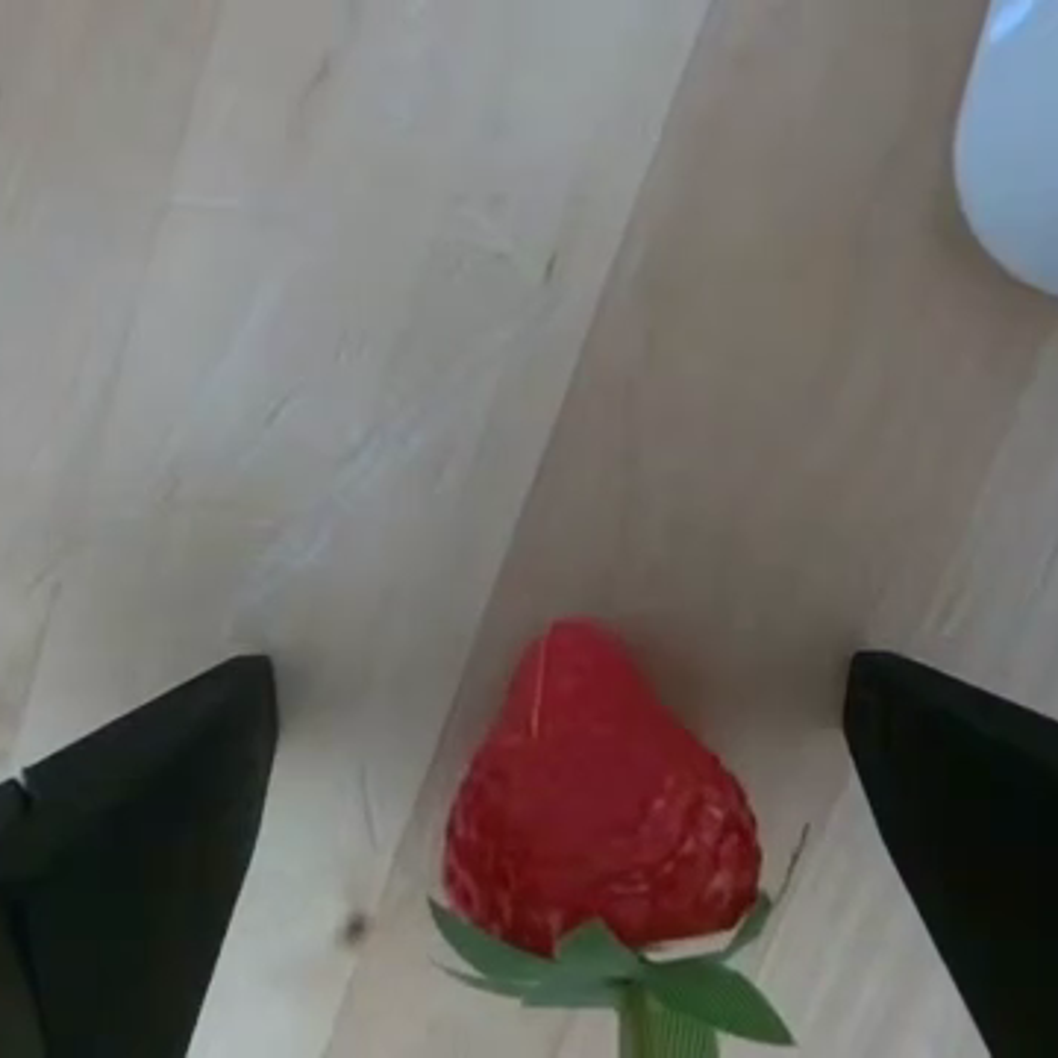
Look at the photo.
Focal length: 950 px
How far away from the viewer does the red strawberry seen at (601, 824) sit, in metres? 0.088m
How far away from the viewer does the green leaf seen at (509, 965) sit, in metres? 0.087m
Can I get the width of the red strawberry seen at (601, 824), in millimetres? 27mm
